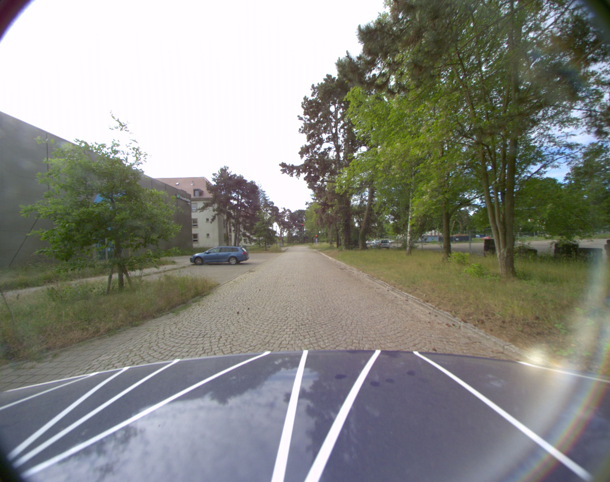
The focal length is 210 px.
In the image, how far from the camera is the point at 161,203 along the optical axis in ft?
25.7

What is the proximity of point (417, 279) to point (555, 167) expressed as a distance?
4.77 m

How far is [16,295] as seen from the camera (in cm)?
770

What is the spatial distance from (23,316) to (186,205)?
34.4 m

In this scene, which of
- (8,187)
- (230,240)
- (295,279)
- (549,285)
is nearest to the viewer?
(549,285)

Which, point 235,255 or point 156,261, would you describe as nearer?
point 156,261

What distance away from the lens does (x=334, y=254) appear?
2240 centimetres

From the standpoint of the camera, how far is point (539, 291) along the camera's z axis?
5.04 meters

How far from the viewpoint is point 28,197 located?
1443 centimetres

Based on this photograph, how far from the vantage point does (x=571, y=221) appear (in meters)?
7.97

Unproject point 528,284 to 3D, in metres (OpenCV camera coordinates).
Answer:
(6.06, 1.11, 5.82)

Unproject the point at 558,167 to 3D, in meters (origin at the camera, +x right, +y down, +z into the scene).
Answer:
(6.99, -2.11, 5.92)

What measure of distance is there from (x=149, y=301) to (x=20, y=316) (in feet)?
6.83

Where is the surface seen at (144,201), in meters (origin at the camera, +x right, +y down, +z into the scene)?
(-5.53, -1.43, 7.31)

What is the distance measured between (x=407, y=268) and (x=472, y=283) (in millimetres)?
3754

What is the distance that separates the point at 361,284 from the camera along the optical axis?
8598mm

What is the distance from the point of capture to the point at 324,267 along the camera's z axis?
1407 centimetres

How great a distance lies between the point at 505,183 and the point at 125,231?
37.2 feet

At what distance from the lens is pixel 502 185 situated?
21.3 ft

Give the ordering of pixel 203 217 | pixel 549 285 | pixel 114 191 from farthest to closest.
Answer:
pixel 203 217
pixel 114 191
pixel 549 285

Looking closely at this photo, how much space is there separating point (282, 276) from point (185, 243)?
29.6 meters

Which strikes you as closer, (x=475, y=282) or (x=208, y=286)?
(x=475, y=282)

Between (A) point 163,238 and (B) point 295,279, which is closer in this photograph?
(A) point 163,238
